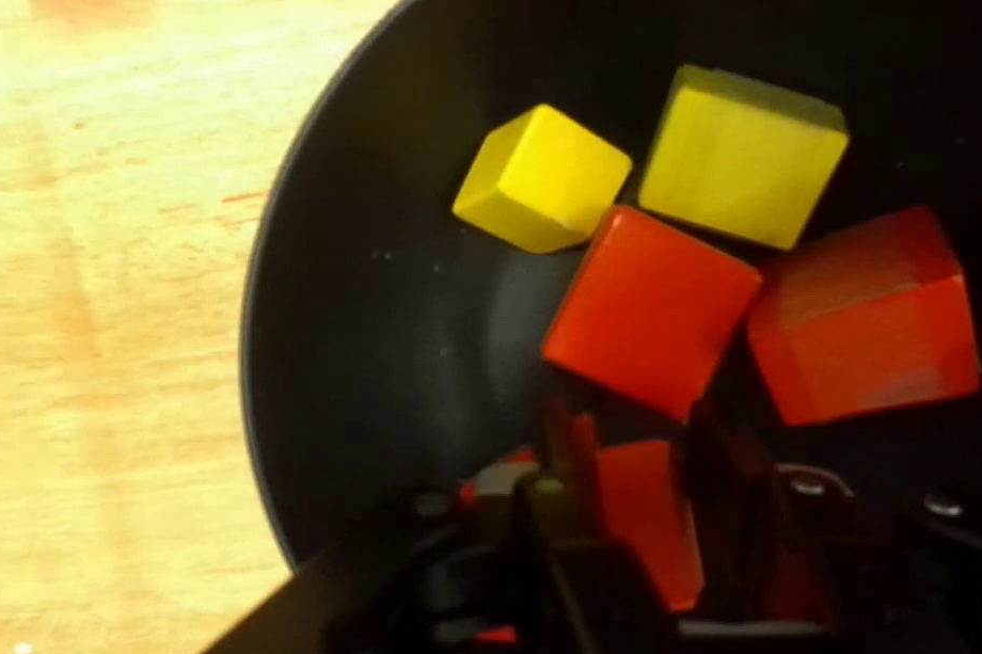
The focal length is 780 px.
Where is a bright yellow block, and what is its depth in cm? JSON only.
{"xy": [547, 182], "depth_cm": 16.2}
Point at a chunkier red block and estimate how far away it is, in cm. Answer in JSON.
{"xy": [866, 320], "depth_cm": 15.7}
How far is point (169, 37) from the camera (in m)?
0.202
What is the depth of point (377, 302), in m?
0.177
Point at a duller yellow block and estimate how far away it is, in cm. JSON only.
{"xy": [743, 154], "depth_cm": 16.1}
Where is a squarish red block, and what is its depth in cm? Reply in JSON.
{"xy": [653, 309], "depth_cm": 16.2}
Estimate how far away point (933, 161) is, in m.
0.167
